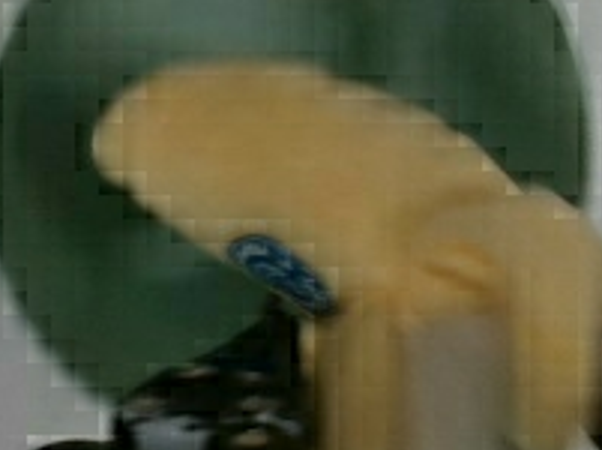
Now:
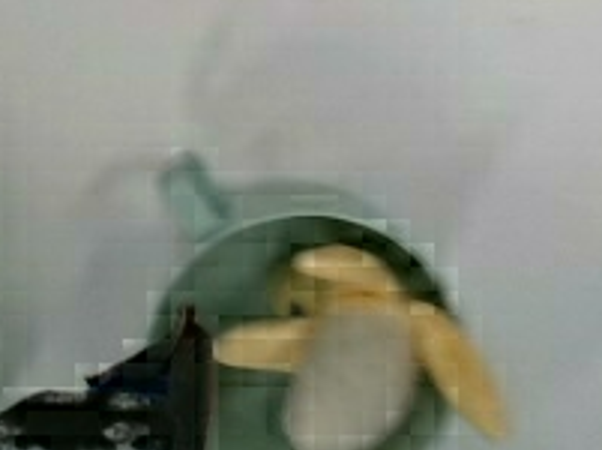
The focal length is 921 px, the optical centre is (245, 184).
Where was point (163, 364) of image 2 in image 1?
on the gripper
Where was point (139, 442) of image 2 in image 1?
on the gripper
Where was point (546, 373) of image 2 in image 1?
out of view
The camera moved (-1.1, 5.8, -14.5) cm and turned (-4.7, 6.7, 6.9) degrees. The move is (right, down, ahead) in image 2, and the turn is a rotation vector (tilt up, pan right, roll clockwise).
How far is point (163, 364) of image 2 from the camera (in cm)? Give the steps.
Match in image 1: it moves with the camera, so can't triangulate
Depth ≈ 13.6 cm
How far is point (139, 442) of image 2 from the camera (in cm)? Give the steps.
Match in image 1: it moves with the camera, so can't triangulate
Depth ≈ 11.2 cm
